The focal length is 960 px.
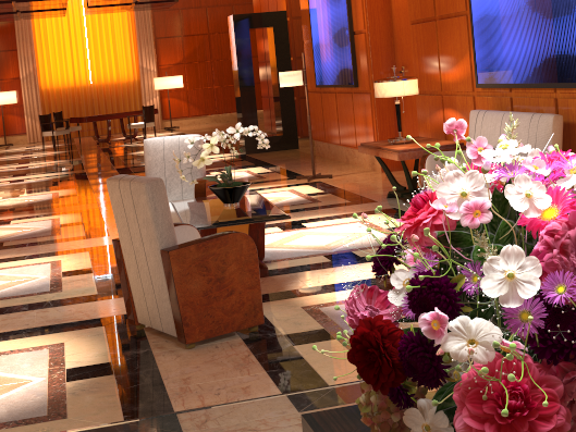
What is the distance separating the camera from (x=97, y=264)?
8.14 meters

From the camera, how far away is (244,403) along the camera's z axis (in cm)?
229

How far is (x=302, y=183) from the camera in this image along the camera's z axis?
40.5 ft

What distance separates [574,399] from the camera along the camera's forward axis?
4.41 ft

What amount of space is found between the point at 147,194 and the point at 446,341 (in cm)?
409

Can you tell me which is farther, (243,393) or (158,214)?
(158,214)

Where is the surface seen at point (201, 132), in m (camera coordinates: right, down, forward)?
(-2.22, -2.17, 24.84)

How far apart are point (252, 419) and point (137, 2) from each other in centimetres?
2133

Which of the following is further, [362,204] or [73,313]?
[362,204]

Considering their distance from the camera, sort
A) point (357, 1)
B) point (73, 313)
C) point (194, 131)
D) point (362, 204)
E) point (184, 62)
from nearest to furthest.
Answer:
1. point (73, 313)
2. point (362, 204)
3. point (357, 1)
4. point (194, 131)
5. point (184, 62)

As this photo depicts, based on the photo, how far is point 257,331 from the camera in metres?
5.68

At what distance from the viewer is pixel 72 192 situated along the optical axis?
45.2 feet

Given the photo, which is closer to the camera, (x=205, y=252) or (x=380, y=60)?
(x=205, y=252)

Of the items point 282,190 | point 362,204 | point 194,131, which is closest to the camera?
point 362,204

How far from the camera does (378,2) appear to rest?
12.4m

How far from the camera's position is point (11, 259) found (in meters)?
8.78

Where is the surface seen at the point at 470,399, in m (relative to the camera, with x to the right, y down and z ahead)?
(0.24, 0.24, 1.33)

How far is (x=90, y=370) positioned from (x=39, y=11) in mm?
18295

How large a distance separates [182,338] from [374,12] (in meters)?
7.90

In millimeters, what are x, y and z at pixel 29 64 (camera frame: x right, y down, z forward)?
(-7318, -4276, 26981)

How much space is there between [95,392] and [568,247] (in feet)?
12.7

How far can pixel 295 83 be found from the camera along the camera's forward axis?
482 inches

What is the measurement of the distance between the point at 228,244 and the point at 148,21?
913 inches
